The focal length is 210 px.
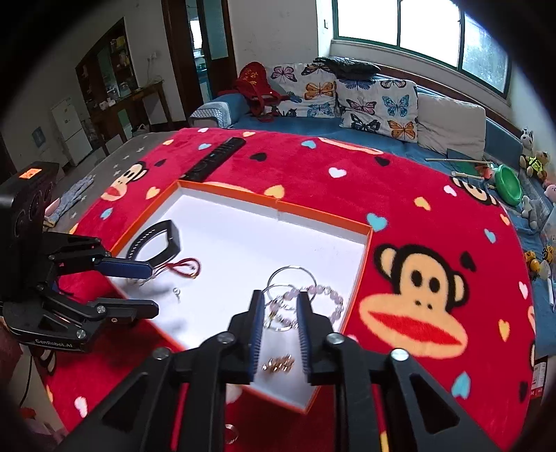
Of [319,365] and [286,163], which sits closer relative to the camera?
[319,365]

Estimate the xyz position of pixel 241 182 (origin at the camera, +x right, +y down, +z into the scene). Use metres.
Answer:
(-0.060, -0.093, 0.328)

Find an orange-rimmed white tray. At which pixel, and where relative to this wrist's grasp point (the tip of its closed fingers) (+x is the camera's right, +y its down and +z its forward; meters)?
[278,202], offset (-0.002, -0.081, 0.123)

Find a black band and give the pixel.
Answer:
[156,240]

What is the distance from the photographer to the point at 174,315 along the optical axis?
198 mm

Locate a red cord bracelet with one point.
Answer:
(186, 266)

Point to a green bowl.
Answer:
(509,184)

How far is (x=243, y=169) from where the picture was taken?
0.350 meters

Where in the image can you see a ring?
(231, 433)

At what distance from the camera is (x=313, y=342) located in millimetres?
79

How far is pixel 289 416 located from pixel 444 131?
168.7 cm

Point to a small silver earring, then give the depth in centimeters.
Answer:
[177, 293], 21.4 centimeters

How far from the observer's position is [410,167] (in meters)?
0.341

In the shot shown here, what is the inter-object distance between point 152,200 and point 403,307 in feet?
1.329

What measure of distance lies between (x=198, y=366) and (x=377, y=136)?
4.725 ft

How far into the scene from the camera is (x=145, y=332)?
0.185 m

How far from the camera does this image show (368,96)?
43.86 inches

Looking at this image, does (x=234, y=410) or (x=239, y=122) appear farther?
(x=239, y=122)

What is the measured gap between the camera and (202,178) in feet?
1.104

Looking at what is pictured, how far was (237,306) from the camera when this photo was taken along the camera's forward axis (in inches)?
7.92

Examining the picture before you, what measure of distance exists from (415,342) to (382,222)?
157 mm

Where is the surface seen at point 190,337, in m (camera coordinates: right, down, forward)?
(-0.088, 0.096, 0.183)

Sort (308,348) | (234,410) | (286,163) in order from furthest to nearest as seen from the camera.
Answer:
(286,163) → (234,410) → (308,348)
